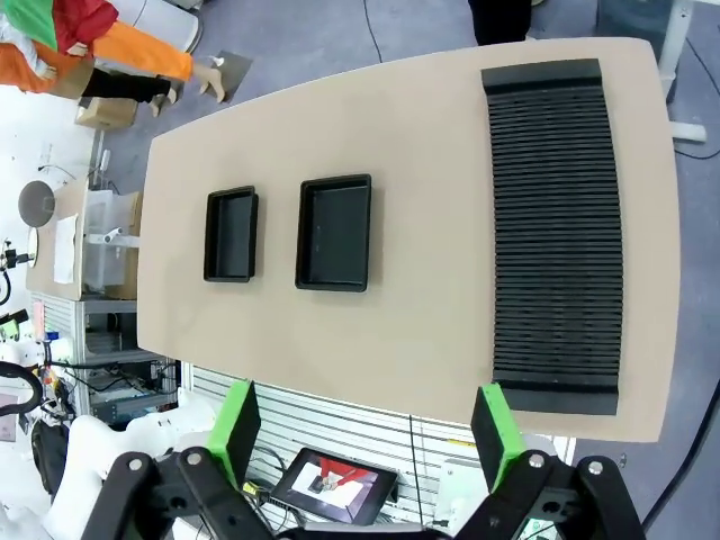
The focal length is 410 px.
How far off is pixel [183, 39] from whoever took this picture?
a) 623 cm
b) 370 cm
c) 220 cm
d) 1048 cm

c)

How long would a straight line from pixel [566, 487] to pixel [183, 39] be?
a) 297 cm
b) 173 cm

a)

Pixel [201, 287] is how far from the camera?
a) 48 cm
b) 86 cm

b)

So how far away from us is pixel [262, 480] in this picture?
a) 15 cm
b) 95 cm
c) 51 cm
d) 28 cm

b)

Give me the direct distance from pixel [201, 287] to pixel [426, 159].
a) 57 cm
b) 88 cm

a)

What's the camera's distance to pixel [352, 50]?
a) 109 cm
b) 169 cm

b)

